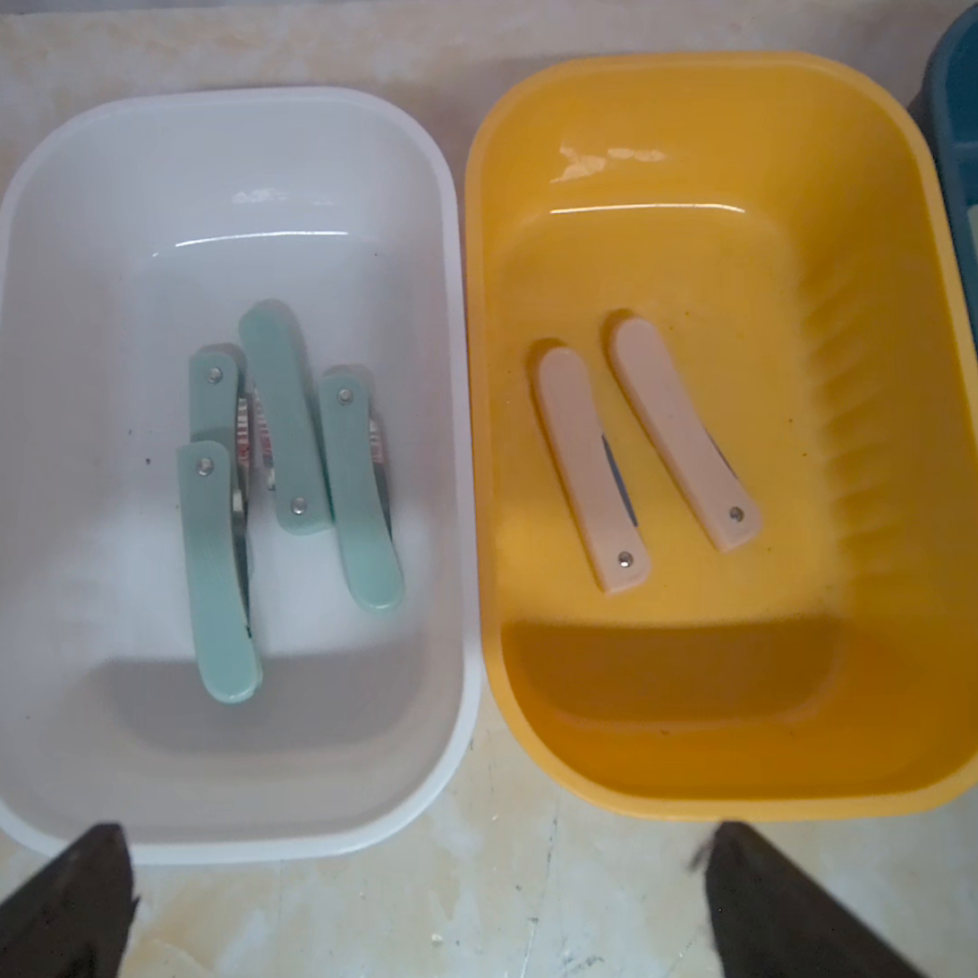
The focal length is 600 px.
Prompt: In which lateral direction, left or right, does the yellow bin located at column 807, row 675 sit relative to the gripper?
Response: right

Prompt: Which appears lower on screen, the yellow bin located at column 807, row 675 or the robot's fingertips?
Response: the robot's fingertips

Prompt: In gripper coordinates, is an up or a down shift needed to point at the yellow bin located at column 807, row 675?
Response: down

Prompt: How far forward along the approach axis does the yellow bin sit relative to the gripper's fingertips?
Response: 12.3 centimetres

